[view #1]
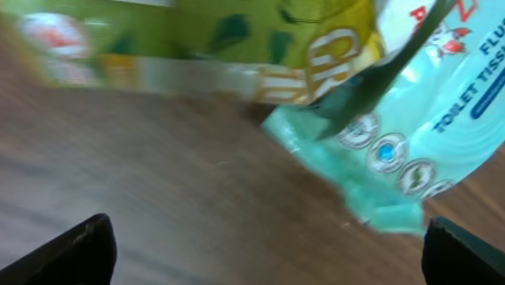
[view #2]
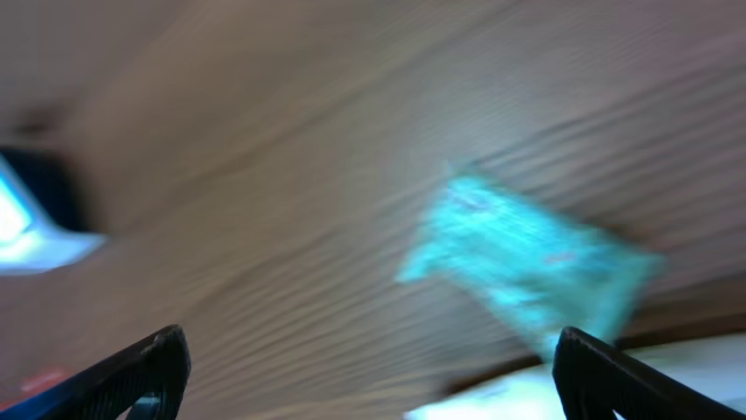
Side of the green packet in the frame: right.
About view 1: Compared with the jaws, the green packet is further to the right in the image.
